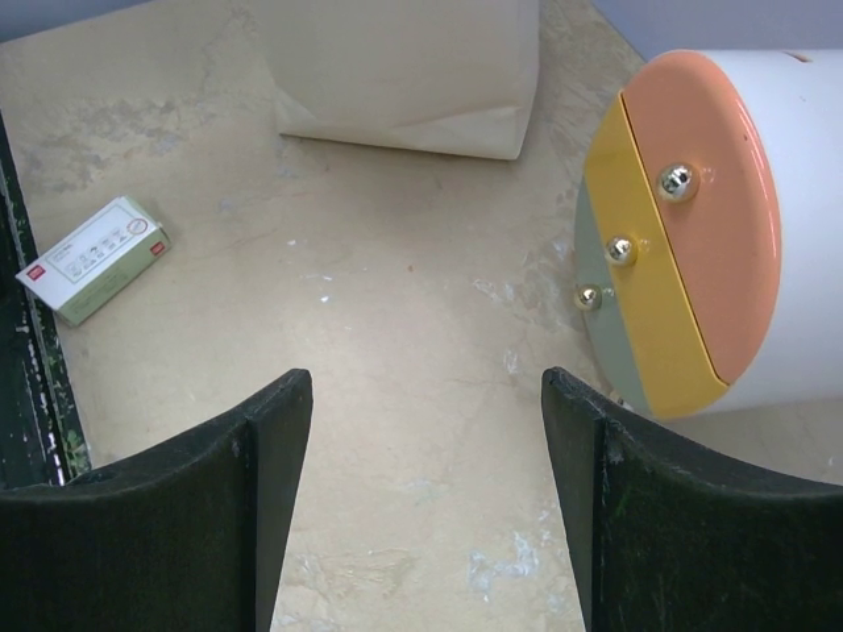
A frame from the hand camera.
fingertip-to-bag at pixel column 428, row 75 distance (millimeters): 381
